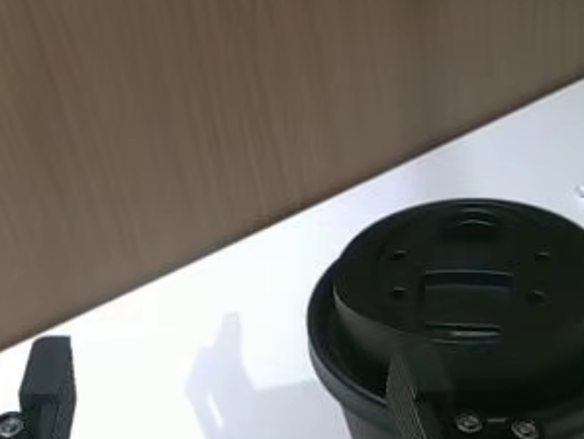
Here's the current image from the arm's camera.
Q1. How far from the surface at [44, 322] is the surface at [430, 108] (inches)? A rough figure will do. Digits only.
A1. 10

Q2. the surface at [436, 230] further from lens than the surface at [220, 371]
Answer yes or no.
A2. no

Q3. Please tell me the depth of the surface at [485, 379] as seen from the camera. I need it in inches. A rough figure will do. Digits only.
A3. 7

